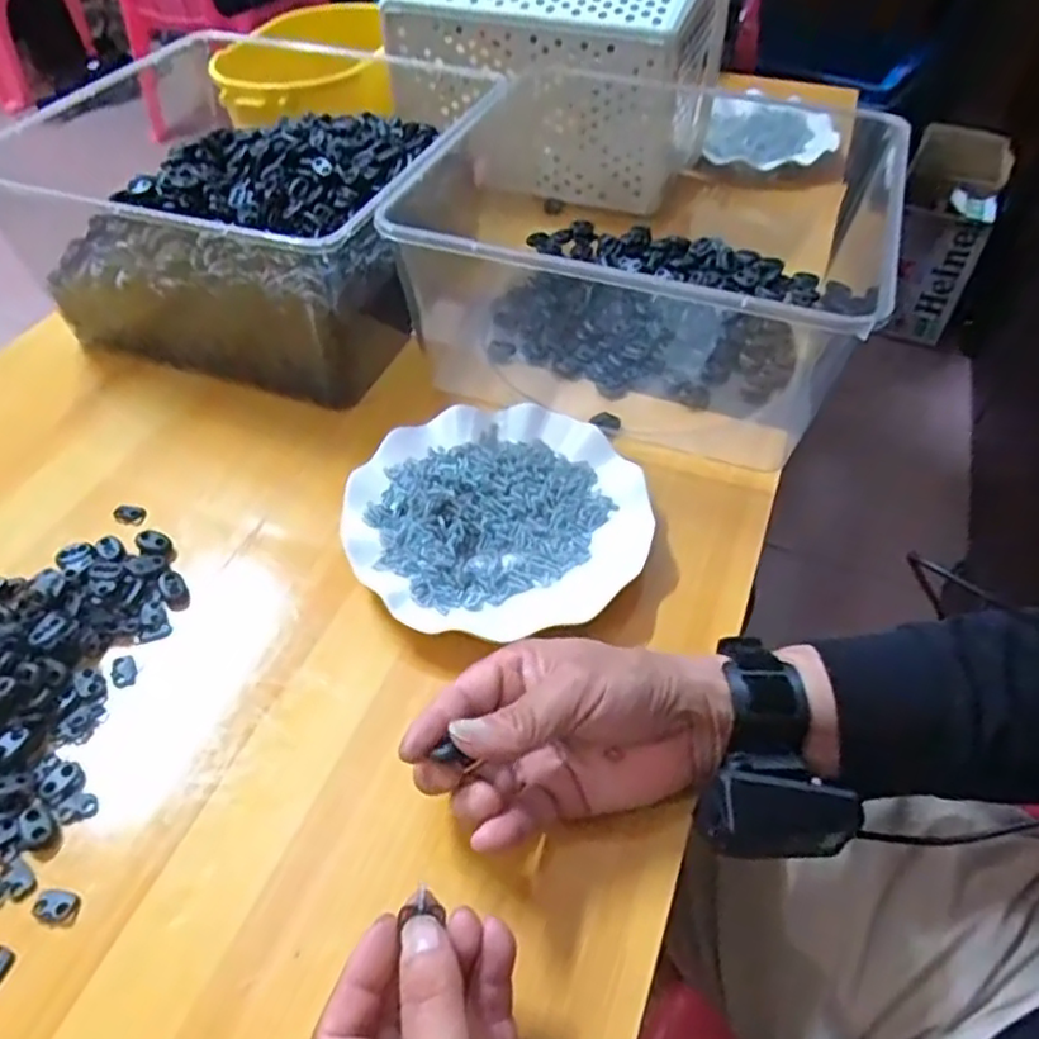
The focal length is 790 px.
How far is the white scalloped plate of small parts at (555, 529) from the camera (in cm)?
49.0
